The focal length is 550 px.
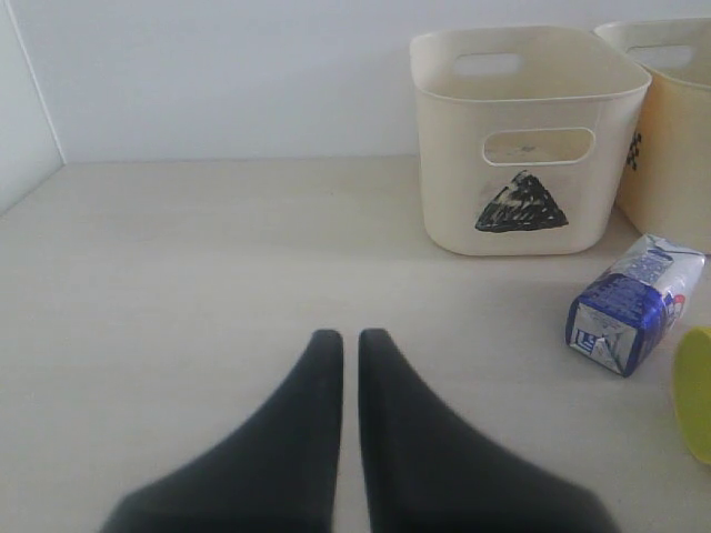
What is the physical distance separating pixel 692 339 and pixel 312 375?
0.942 feet

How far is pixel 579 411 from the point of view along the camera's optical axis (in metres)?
0.339

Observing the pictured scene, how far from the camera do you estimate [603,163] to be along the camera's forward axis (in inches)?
16.88

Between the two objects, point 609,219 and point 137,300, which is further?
point 609,219

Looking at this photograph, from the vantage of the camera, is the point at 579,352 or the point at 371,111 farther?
the point at 371,111

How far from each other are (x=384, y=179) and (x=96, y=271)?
1.046ft

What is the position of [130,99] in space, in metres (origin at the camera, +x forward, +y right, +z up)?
(0.672, -0.272, 0.173)

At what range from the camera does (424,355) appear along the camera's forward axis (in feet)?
1.268

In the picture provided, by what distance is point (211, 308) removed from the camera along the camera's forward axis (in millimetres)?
446

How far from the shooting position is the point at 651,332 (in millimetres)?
339

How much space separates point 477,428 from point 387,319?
0.115 meters

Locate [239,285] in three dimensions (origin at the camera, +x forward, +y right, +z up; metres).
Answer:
(0.470, -0.098, -0.038)

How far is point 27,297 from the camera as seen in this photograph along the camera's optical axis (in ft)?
1.549

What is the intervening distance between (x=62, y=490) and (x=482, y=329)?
0.287 metres

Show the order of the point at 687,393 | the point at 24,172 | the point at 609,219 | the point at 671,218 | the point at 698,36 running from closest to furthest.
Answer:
1. the point at 687,393
2. the point at 671,218
3. the point at 609,219
4. the point at 698,36
5. the point at 24,172

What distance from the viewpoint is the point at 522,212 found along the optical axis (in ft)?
1.495

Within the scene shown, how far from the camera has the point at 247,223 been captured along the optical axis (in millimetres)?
564

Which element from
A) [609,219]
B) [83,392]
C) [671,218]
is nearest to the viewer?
[83,392]

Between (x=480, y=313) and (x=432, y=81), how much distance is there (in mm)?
298

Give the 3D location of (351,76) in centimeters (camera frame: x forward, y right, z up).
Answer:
(63.9, -0.2, 19.3)

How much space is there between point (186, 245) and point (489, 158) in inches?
12.07

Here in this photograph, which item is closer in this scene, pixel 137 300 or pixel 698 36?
pixel 137 300

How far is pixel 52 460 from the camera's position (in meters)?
0.329
